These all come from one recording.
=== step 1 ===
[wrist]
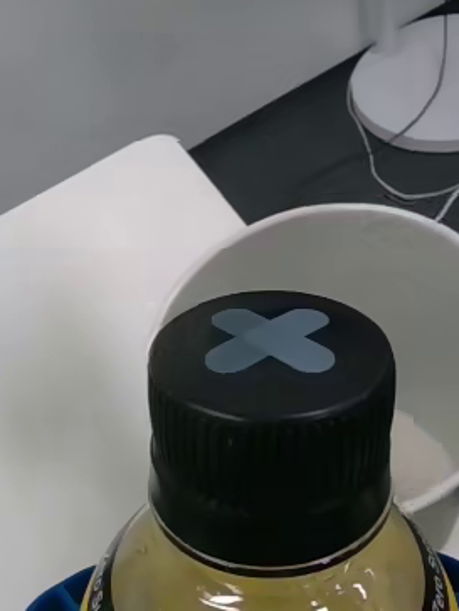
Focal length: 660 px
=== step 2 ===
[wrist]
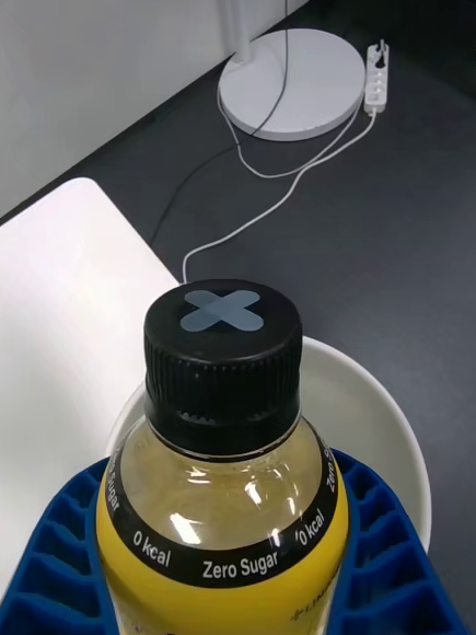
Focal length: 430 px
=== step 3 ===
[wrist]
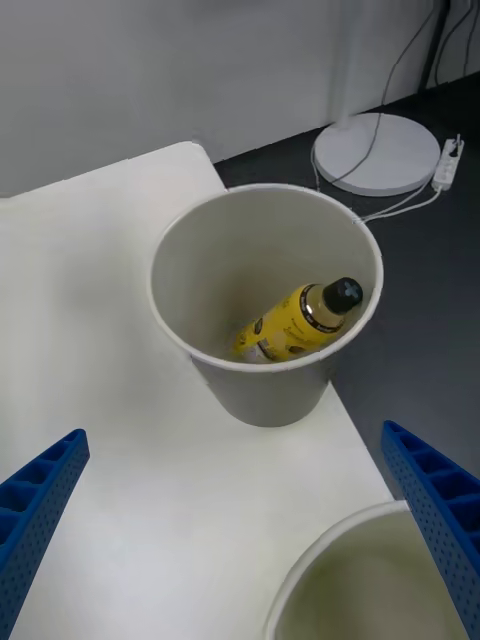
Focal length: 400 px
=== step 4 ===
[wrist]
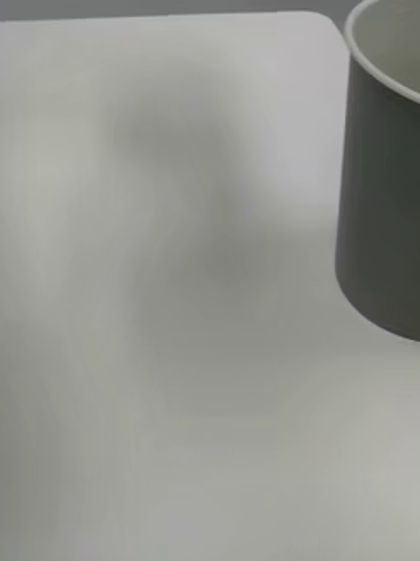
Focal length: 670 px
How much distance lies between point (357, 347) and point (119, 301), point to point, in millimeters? 202
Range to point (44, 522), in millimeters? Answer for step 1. 590
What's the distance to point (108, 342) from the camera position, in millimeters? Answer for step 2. 572
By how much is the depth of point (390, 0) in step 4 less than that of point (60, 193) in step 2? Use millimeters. 194
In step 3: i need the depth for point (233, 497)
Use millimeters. 460
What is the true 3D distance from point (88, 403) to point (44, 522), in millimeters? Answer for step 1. 122
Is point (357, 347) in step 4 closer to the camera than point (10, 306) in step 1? yes
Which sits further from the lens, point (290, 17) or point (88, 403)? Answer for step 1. point (290, 17)
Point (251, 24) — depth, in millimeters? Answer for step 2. 1809
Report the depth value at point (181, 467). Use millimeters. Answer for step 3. 485
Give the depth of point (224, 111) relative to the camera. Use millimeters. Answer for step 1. 2008
